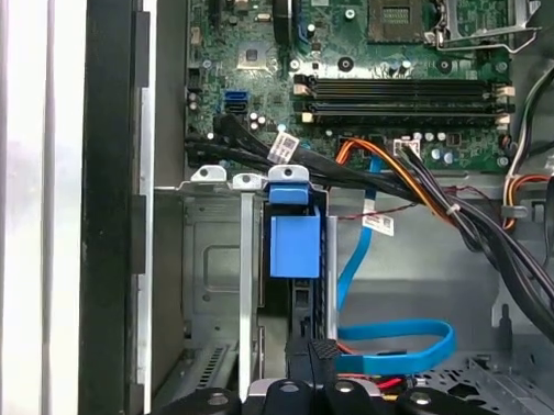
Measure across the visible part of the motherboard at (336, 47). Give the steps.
Actual span ≈ 21.9 cm
Endpoints: (189, 47), (484, 47)
Span in pixels = 484 - 189 = 295 px
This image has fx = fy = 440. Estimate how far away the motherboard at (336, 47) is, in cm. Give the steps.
Distance = focal length × actual span / span in pixels = 440 × 21.9 / 295 = 32.7 cm
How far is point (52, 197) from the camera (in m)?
0.348
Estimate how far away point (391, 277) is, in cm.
34.3
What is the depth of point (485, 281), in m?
0.342
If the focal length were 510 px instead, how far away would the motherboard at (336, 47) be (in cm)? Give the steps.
Distance = focal length × actual span / span in pixels = 510 × 21.9 / 295 = 37.9 cm
